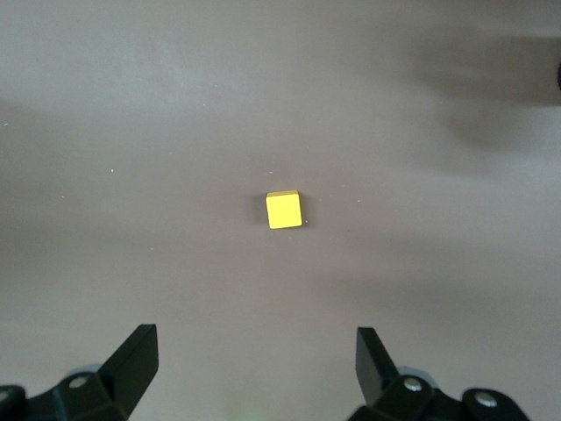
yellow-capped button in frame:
no
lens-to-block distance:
20 in
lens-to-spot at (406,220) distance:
22 in
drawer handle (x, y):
not in view
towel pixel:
towel not visible
